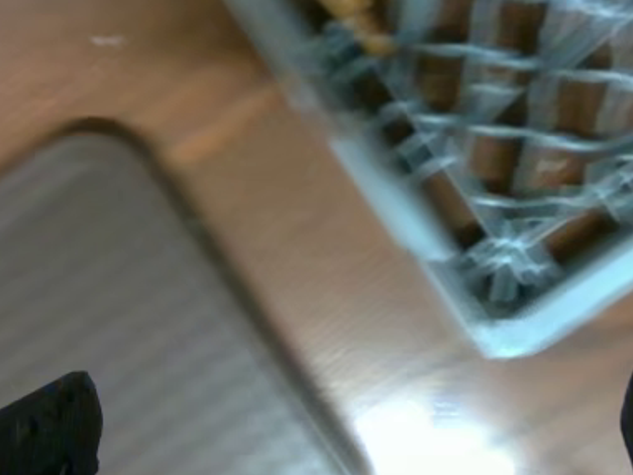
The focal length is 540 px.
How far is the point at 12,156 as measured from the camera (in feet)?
1.066

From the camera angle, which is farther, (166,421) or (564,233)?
(166,421)

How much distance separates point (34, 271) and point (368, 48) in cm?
22.9

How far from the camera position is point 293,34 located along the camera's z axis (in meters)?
0.279

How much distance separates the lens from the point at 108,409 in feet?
1.051

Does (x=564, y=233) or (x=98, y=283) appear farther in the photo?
(x=98, y=283)

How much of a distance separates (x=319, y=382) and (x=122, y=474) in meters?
0.126

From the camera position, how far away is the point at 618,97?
283 mm

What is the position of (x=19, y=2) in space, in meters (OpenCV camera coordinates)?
(-0.175, -0.139, 0.323)

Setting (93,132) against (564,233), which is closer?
(564,233)

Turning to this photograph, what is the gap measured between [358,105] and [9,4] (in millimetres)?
217

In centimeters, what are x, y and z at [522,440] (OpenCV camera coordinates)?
(11.6, 11.4, 29.7)

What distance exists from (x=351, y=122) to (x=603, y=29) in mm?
148

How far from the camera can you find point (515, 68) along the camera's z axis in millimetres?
284

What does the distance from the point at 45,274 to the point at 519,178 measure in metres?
0.275

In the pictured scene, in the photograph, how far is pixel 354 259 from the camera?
1.002ft

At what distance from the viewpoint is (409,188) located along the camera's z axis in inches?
11.60

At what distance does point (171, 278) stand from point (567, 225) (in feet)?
0.730

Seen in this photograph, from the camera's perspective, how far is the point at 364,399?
306 mm

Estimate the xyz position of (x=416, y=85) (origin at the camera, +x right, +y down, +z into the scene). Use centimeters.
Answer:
(5.5, -8.4, 29.1)

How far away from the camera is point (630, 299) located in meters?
0.289
